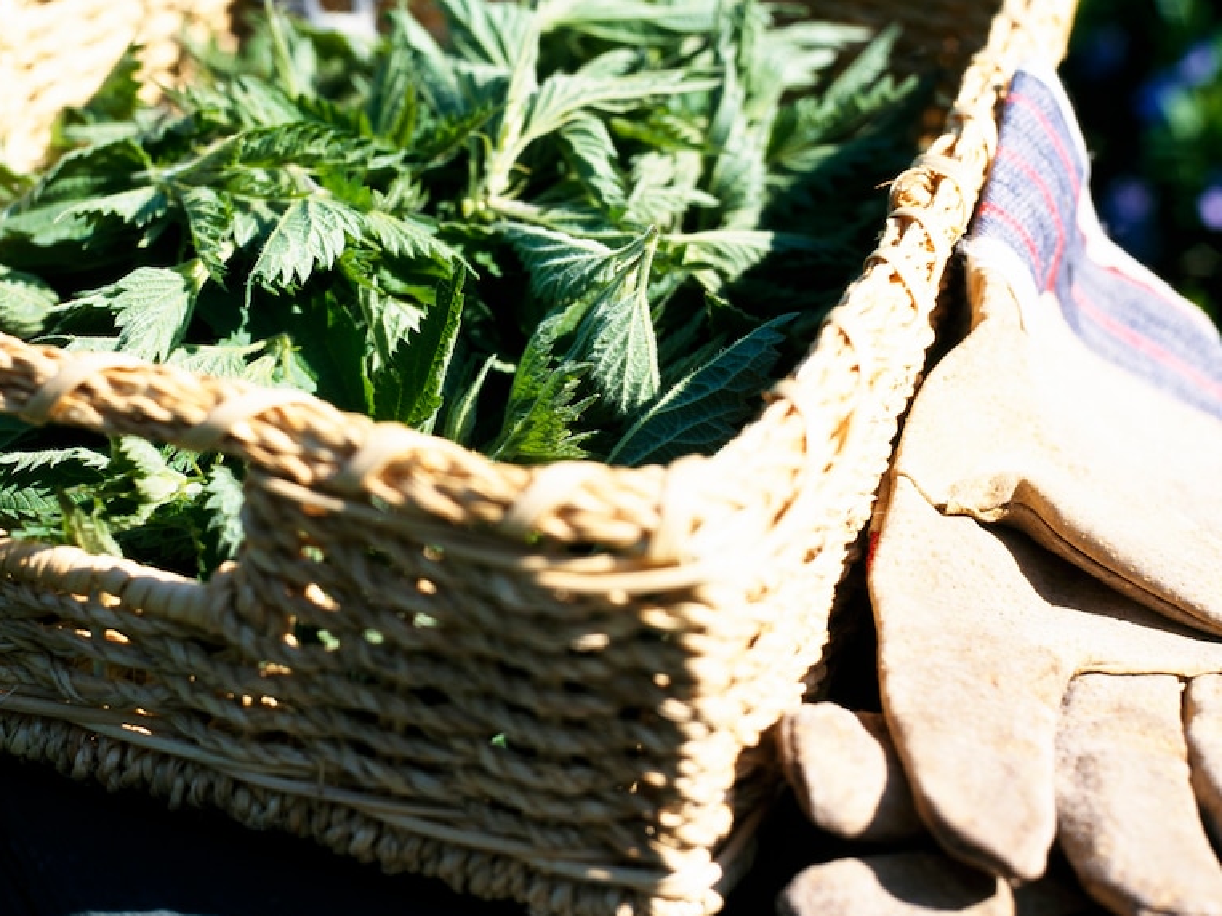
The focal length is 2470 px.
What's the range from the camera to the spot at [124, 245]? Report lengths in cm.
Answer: 56.7 cm
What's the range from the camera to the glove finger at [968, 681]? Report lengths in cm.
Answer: 46.7 cm
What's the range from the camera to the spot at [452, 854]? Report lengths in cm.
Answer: 47.4 cm
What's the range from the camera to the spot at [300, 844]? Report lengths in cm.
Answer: 48.9 cm
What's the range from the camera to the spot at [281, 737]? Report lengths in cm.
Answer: 48.1 cm
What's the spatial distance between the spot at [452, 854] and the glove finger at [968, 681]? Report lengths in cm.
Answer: 10.3 cm
